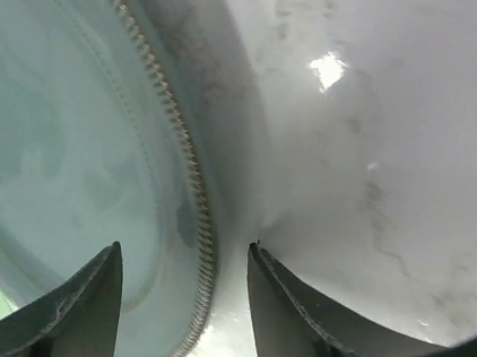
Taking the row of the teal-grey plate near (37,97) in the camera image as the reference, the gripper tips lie below it.
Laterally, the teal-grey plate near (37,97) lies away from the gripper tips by 6 centimeters left.
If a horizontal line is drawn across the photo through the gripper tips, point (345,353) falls below it.
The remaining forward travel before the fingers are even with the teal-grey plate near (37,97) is 7 centimeters.
